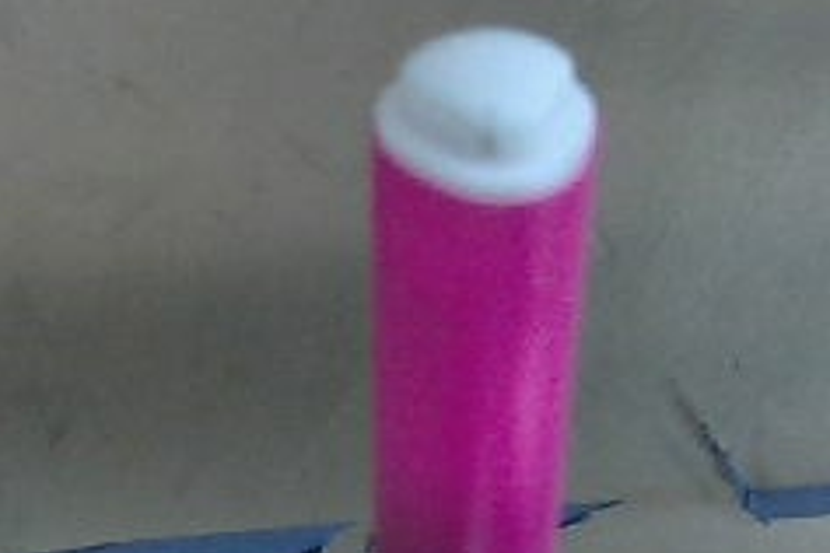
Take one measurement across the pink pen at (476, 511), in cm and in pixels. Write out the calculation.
True size: about 1.5 cm
Edge pixels: (376, 511), (558, 511)
Size in the image = 558 - 376 = 182 px
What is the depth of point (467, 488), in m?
0.127
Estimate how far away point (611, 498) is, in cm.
34.9
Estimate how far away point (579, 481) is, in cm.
34.4
